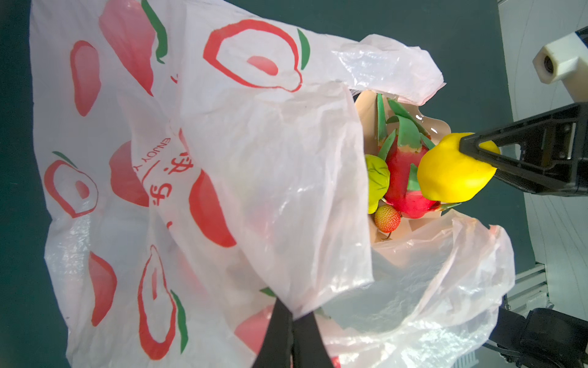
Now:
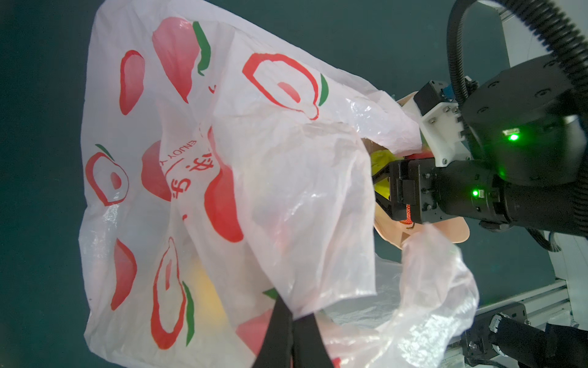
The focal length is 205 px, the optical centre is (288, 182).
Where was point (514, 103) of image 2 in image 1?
moved
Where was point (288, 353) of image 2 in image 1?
on the gripper
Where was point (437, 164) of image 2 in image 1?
hidden
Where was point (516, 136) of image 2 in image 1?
moved
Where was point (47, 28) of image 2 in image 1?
out of view
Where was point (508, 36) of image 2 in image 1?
[503, 19]
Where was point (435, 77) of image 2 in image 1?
hidden
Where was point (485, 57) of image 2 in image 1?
[479, 41]
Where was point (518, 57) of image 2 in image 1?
[511, 42]
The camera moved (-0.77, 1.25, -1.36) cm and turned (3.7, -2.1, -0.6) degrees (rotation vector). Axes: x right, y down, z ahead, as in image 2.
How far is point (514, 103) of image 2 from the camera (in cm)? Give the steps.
Match in image 1: it moved, so can't triangulate
Depth by eye ≈ 12.9 cm
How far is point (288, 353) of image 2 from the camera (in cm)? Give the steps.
Match in image 1: it moves with the camera, so can't triangulate
Depth by eye ≈ 6.3 cm
